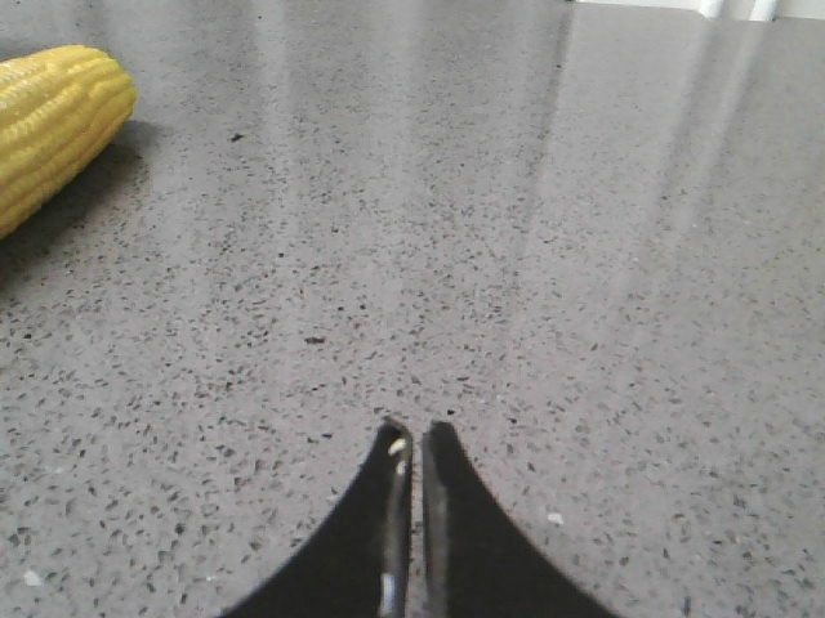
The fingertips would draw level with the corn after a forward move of 16.0 cm.
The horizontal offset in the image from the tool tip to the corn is 13.3 cm to the left.
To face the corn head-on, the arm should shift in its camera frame up.
